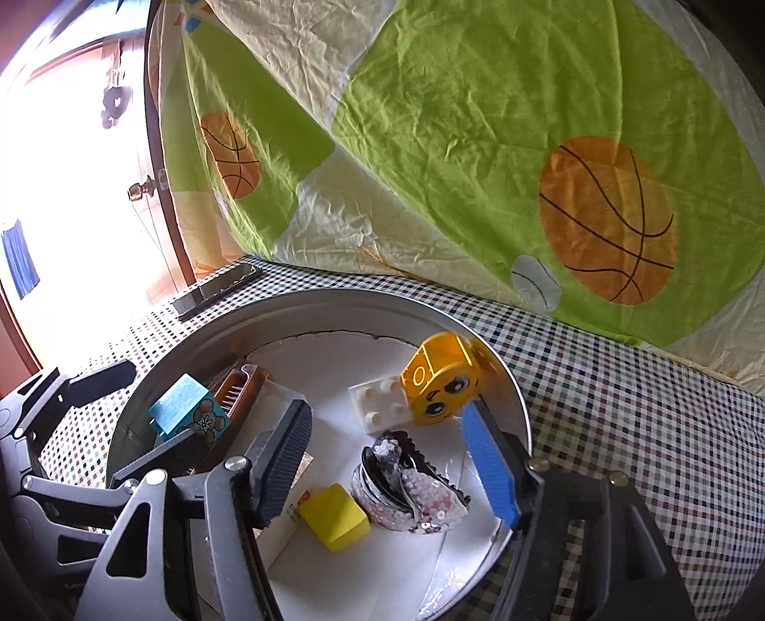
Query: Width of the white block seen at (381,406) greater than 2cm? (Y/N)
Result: Y
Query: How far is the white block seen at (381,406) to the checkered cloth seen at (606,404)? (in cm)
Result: Just about 20.4cm.
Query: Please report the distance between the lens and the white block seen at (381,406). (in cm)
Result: Depth: 18.2cm.
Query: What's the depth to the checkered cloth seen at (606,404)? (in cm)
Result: 20.3cm, roughly.
